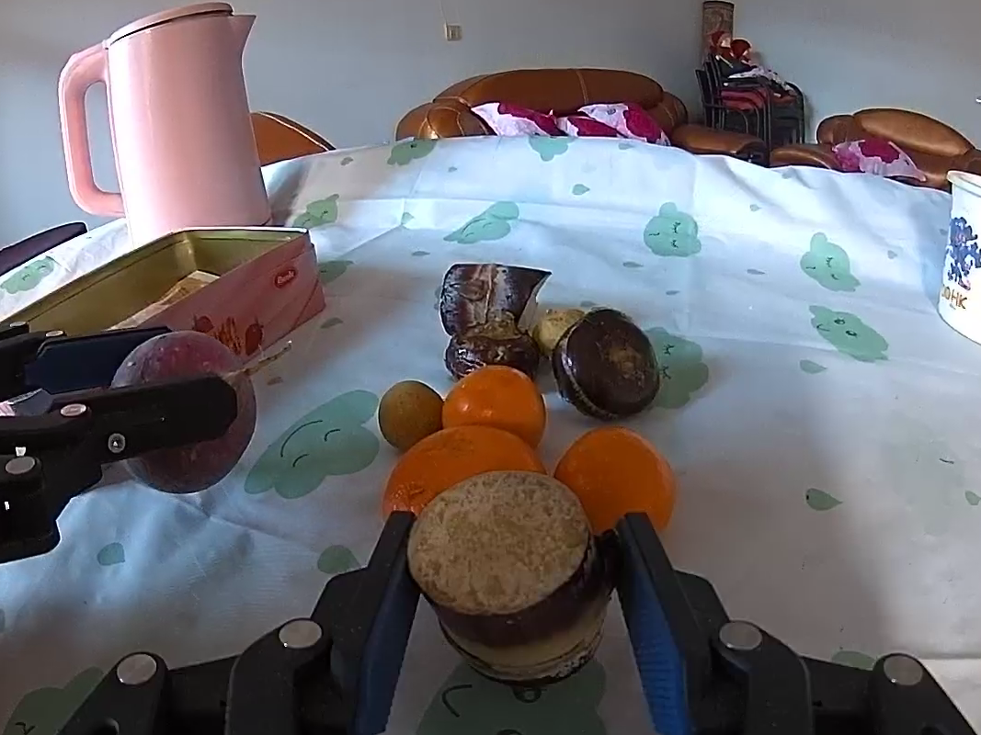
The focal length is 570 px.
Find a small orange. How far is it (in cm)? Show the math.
Position in the image: (500, 397)
Edge pixels: (450, 390), (545, 412)
Span in the image = sqrt((545 - 450)^2 + (412 - 390)^2) = 98 px
Physical span: about 3.3 cm
Distance = focal length * physical span / span in the image = 570 * 3.3 / 98 = 19.2 cm
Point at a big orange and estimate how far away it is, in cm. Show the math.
Position in the image: (464, 451)
Edge pixels: (385, 485), (522, 441)
Span in the image = sqrt((522 - 385)^2 + (485 - 441)^2) = 144 px
Physical span: about 4.0 cm
Distance = focal length * physical span / span in the image = 570 * 4.0 / 144 = 15.8 cm
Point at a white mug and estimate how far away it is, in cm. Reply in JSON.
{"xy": [980, 255], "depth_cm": 24.7}
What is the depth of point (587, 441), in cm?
16.5
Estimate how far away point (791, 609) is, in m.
0.14
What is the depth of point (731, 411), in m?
0.22
